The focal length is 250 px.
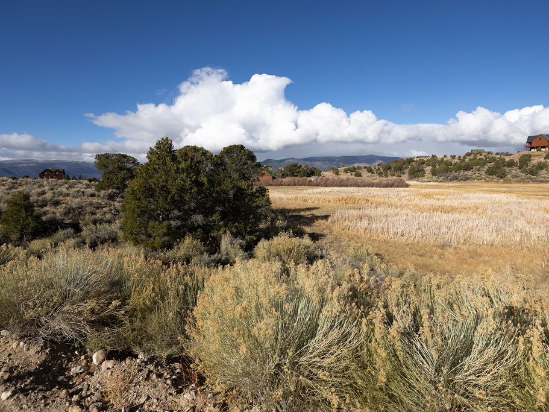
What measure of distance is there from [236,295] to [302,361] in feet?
3.74

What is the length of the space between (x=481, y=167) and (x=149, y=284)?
71150 mm

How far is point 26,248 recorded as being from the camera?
760cm

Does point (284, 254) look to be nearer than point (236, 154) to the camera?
Yes

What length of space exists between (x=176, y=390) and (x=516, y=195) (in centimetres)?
3403

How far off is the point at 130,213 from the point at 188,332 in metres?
5.35

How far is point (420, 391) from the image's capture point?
6.76 feet

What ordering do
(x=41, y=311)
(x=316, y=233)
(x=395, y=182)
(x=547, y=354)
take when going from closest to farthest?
(x=547, y=354) < (x=41, y=311) < (x=316, y=233) < (x=395, y=182)

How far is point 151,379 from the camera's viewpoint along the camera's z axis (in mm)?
2576

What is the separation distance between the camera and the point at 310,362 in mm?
2367

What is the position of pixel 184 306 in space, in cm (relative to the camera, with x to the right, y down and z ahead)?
(-124, 137, 340)

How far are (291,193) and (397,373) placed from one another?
2673cm

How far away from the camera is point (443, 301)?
10.1ft

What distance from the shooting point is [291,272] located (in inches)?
141

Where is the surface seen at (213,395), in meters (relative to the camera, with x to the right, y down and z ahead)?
(-0.62, 1.89, 2.47)

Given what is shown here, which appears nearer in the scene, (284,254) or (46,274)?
(46,274)

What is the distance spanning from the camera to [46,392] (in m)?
2.39

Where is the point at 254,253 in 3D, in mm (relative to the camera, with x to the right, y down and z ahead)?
(-640, 1471, 7672)

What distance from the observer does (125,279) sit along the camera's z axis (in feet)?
13.1

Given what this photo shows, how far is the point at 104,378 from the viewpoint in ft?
8.52

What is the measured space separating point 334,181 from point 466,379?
4395cm

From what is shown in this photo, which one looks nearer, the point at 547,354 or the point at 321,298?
the point at 547,354

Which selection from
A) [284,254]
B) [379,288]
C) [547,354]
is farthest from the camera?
[284,254]
